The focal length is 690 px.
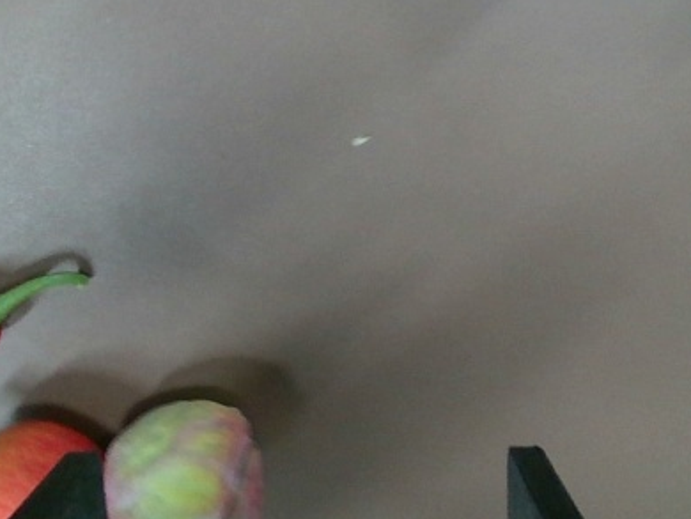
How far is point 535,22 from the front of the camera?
260 millimetres

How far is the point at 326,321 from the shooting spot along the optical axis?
328 mm

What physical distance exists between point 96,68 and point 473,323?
0.661 ft

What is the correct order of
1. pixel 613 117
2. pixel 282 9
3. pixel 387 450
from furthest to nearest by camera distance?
pixel 387 450 > pixel 613 117 > pixel 282 9

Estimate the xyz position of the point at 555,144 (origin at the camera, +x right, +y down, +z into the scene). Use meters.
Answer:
(0.088, -0.049, 0.285)

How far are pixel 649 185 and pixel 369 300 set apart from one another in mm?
134

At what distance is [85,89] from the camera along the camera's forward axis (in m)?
0.271

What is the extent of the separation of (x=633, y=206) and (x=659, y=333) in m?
0.073

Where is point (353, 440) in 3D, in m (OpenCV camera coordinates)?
(0.004, 0.094, 0.364)

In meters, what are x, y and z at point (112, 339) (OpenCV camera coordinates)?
(-0.111, 0.038, 0.331)

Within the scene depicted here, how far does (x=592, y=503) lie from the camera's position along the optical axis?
0.390 meters

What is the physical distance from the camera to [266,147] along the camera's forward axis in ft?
0.932

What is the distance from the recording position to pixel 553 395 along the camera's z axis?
1.154 feet

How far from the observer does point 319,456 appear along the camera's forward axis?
1.209ft

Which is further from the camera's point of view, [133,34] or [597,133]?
[597,133]

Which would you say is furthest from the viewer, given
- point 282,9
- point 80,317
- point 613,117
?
point 80,317

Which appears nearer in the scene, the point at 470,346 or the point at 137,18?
the point at 137,18

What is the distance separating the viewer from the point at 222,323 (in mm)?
327

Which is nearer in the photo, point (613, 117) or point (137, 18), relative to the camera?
point (137, 18)

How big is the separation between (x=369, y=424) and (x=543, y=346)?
96 millimetres

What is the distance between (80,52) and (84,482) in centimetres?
18.2

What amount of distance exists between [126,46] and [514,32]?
15.2 cm

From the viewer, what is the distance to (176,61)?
0.266 m
